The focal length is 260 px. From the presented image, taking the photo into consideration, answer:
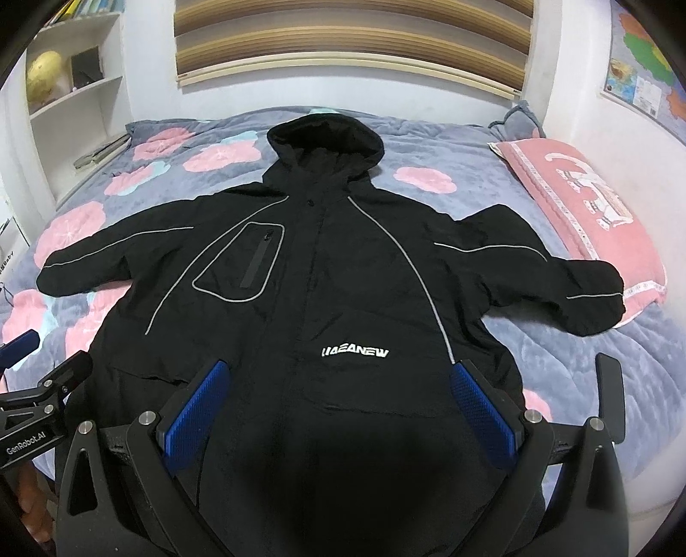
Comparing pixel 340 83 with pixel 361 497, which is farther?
pixel 340 83

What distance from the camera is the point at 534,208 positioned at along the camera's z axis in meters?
0.55

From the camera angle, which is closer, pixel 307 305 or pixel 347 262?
pixel 307 305

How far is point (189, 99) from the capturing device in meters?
0.76

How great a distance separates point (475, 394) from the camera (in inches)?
3.29

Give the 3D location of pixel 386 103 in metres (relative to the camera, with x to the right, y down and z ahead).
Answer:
(0.171, -0.708, 0.838)

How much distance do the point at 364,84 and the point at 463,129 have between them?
1.353ft

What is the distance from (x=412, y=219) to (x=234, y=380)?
0.38 m

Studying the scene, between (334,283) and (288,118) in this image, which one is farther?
(288,118)

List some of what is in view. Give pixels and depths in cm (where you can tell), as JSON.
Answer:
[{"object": "white chest lettering", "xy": [355, 350], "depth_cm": 27.2}, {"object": "pink pillow", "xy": [591, 214]}, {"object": "grey-outlined chest pocket", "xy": [244, 266], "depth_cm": 36.5}]

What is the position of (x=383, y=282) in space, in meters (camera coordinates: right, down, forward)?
(0.054, -0.006, 0.352)

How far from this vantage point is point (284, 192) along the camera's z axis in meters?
0.48

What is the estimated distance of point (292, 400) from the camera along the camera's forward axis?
0.24 meters

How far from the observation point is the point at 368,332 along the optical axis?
294 millimetres

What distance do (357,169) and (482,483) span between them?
0.57 meters

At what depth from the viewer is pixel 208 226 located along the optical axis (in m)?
0.41

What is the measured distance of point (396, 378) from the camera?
0.26 m

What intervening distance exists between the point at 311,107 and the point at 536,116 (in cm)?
88.8
